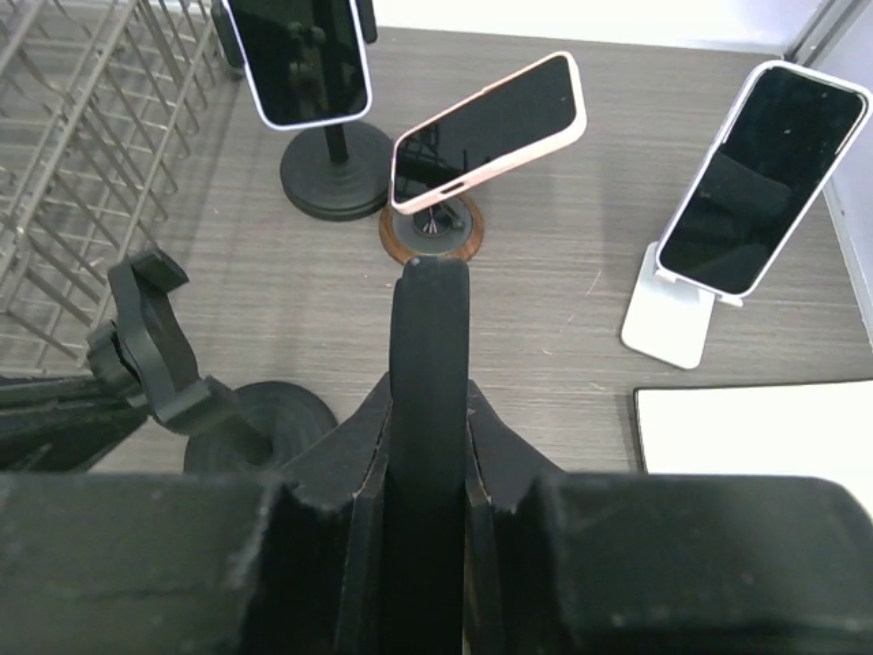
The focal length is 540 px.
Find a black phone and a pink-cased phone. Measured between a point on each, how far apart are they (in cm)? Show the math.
Black phone: at (302, 47), depth ≈ 32.3 cm
Pink-cased phone: at (565, 137), depth ≈ 32.9 cm
Gap across the image ≈ 17.0 cm
Depth gap = 32.9 - 32.3 = 0.6 cm
Total distance = sqrt(gap across the image^2 + depth gap^2) = sqrt(17.0^2 + 0.6^2) = 17.0 cm
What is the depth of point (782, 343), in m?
0.447
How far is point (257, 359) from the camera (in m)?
0.421
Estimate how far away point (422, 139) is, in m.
0.408
